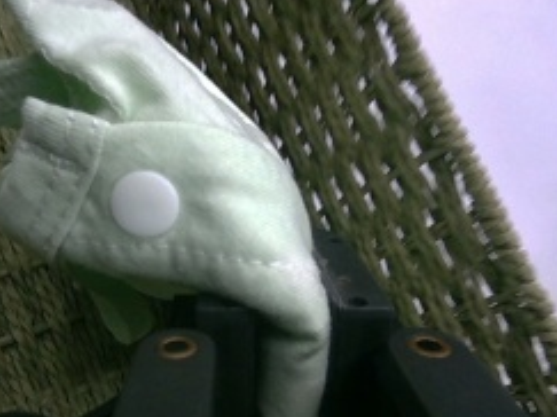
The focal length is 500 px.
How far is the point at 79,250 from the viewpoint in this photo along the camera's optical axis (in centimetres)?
8.2

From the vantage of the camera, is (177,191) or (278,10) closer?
(177,191)

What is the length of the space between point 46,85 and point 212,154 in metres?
0.04

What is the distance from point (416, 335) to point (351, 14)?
11.5 cm

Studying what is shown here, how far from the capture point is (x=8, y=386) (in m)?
0.15

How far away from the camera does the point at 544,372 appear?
0.468 ft

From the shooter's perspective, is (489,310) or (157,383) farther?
(489,310)

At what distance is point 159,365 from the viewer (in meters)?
0.07

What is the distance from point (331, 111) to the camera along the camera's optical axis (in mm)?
172

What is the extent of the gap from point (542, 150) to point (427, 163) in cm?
38.4

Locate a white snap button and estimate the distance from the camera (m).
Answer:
(143, 202), 0.080 m

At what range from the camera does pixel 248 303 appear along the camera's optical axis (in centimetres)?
8.0

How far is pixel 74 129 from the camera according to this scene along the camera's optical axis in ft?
0.26

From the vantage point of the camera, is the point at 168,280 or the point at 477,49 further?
the point at 477,49

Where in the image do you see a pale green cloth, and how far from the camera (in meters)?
(182, 223), 0.081 meters

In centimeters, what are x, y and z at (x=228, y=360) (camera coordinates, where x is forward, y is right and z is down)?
(7.7, -0.8, 2.4)

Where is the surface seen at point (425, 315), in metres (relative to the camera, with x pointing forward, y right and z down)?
(0.163, 0.047, 0.034)

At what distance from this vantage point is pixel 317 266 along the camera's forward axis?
0.311 ft

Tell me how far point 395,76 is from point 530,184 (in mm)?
340
